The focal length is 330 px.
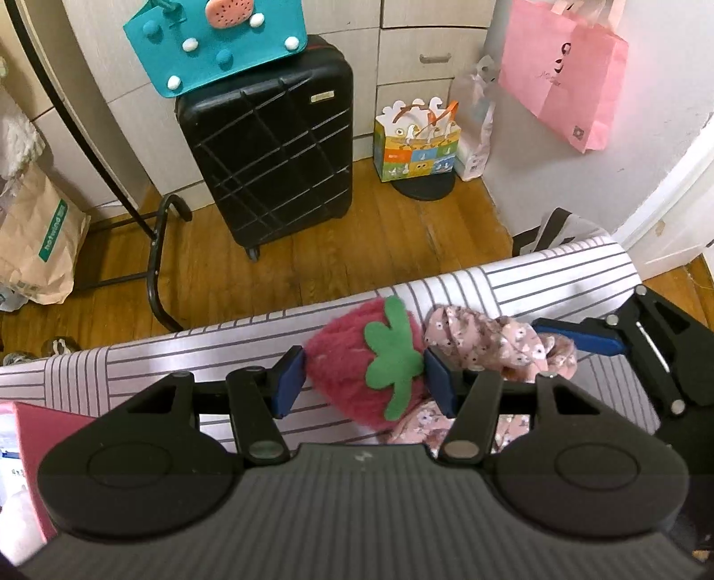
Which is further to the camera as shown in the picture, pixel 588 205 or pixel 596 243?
pixel 588 205

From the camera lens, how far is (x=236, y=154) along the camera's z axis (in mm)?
612

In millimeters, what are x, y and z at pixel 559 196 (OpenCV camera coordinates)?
(512, -205, 738)

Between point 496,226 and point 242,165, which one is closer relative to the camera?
point 242,165

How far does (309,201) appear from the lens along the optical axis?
0.84m

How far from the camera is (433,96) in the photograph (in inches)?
36.35

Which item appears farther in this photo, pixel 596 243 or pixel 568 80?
pixel 568 80

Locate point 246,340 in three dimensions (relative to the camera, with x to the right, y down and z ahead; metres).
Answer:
(-0.066, 0.037, 0.182)

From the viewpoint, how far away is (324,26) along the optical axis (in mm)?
625

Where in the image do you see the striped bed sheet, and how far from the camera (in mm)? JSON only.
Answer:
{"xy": [156, 362], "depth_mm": 171}

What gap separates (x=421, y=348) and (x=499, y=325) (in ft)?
0.13

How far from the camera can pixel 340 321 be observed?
0.525 ft

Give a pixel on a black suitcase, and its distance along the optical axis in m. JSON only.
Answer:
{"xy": [277, 156], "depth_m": 0.660}

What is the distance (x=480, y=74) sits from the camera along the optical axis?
793mm

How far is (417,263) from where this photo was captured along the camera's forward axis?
953 millimetres

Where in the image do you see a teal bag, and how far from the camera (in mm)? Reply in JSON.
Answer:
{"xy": [214, 45], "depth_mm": 437}

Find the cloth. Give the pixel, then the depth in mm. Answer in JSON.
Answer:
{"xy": [491, 344], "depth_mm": 144}

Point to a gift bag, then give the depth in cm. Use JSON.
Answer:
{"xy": [415, 143], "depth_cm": 92.2}

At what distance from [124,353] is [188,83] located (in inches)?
21.10

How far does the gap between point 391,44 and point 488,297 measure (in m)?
0.81

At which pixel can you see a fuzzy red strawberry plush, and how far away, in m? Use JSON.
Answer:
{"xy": [353, 379], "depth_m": 0.139}

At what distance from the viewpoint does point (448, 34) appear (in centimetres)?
72.3

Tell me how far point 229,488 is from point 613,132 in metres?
0.77
